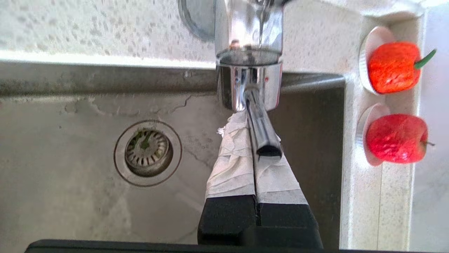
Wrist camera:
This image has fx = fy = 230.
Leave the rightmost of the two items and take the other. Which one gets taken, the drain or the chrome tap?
the drain
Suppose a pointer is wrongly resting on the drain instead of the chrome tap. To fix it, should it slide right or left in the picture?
right
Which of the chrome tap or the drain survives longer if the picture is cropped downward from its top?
the drain
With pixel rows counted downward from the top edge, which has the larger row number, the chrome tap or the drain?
the drain
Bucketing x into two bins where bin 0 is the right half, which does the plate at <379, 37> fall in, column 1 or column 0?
column 0
